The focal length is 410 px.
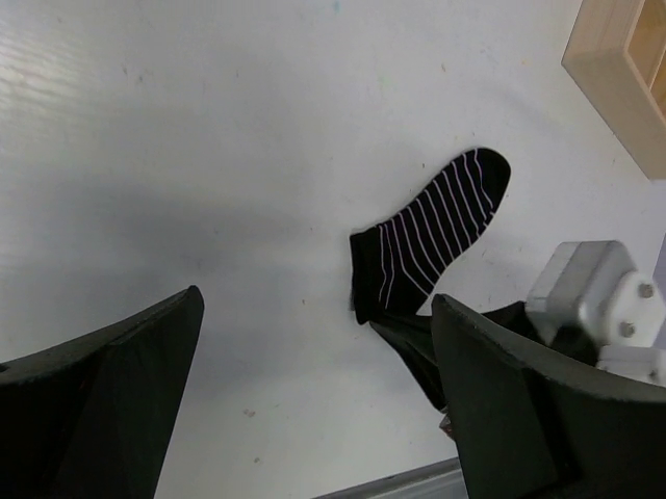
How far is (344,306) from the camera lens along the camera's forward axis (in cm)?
30.6

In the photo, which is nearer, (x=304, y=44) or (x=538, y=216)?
(x=304, y=44)

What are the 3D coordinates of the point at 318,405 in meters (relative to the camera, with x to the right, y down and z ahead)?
(-0.010, 0.118, 0.312)

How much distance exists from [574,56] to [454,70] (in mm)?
163

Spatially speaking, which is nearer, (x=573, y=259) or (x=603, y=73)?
(x=573, y=259)

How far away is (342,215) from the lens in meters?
0.288

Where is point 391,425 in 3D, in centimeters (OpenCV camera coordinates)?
(5.5, 15.7, 36.7)

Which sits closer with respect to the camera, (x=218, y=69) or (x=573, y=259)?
(x=573, y=259)

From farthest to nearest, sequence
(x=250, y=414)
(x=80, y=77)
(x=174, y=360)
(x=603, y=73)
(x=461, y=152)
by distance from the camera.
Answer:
(x=603, y=73) → (x=461, y=152) → (x=250, y=414) → (x=80, y=77) → (x=174, y=360)

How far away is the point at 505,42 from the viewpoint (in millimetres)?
346

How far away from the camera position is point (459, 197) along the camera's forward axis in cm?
34.6

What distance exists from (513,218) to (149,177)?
1.118 ft

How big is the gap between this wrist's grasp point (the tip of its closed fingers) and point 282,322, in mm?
135

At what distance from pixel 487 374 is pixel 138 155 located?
0.629 ft

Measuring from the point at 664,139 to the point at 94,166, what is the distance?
1.912 ft

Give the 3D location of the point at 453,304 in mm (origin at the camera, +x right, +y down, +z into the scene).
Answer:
(39, 17, 129)

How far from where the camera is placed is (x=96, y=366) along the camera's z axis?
8.4 centimetres

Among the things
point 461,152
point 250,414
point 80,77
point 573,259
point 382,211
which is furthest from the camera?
point 461,152

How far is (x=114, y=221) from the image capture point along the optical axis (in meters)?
0.207

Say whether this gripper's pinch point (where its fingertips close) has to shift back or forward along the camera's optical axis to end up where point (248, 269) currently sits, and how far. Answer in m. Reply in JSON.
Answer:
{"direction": "forward", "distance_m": 0.106}

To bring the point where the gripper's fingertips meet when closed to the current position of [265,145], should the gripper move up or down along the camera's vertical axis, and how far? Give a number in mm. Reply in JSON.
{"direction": "up", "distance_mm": 82}

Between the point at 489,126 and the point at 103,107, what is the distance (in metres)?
0.301

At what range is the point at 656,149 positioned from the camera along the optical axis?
49.7cm

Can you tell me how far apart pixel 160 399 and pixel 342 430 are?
24.9cm

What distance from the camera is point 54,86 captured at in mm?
182

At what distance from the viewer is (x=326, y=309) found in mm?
296

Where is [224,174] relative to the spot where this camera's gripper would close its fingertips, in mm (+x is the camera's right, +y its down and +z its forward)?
(-56, -63, 84)
